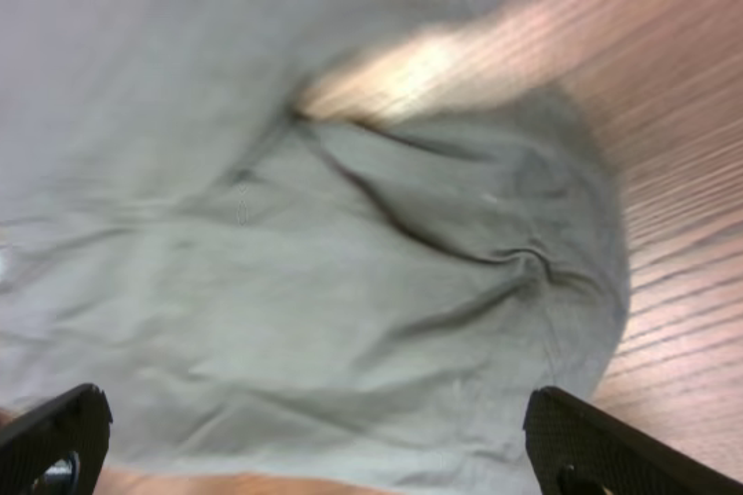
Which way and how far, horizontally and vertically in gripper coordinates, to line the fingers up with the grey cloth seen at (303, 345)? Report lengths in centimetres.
left by 1.1 and down by 12.4
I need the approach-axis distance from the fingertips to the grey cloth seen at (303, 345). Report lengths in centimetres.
18.6
